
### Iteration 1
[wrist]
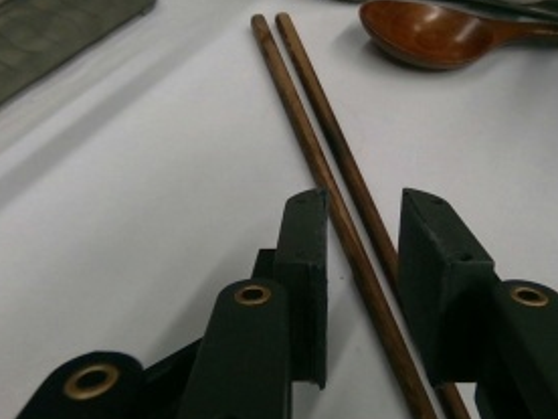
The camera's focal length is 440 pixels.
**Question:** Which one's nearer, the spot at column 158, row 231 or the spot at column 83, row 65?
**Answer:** The spot at column 158, row 231, by the look of it.


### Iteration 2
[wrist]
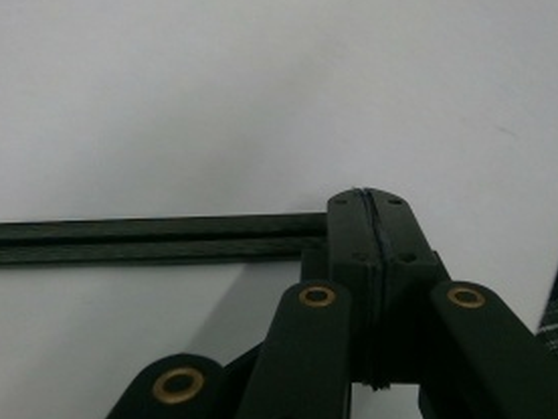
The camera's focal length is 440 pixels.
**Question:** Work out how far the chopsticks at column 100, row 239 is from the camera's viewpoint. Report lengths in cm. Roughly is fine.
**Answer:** The chopsticks at column 100, row 239 sits about 12 centimeters away.

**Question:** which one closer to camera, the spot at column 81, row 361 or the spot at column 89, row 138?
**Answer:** It's the spot at column 81, row 361.

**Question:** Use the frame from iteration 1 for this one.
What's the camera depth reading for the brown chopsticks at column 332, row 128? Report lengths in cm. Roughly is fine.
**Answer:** It's about 16 centimeters away.

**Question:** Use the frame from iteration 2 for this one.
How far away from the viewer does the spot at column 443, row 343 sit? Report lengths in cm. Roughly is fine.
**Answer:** 6 centimeters.

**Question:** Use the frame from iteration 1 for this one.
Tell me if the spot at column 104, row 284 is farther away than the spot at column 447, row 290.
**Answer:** Yep.

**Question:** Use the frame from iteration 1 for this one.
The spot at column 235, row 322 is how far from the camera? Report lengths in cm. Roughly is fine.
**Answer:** The camera is 6 centimeters from the spot at column 235, row 322.

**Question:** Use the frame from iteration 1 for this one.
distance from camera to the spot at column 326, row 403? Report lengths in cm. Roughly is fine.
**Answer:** I'd estimate 12 centimeters.

